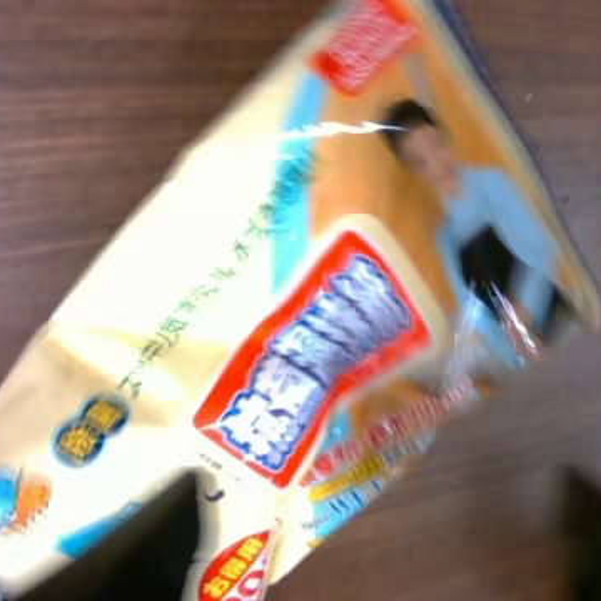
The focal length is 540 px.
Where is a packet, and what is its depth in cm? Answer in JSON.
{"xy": [339, 274], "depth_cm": 15.6}
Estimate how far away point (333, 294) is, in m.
0.157
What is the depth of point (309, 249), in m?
0.155
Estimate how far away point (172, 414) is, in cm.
15.2
